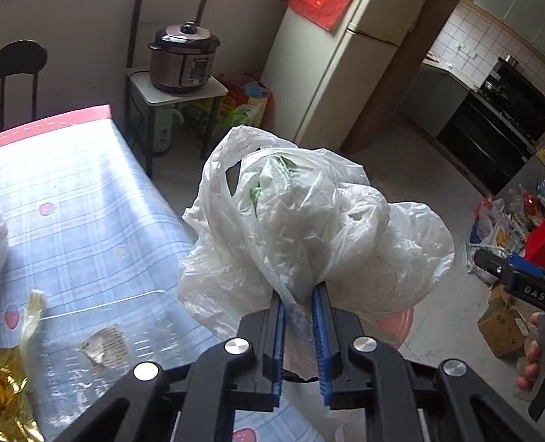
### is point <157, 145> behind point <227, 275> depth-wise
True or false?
true

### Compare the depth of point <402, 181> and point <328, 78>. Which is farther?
Point <402, 181>.

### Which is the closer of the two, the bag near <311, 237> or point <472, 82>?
Should be the bag near <311, 237>.

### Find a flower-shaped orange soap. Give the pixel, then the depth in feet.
I don't see a flower-shaped orange soap.

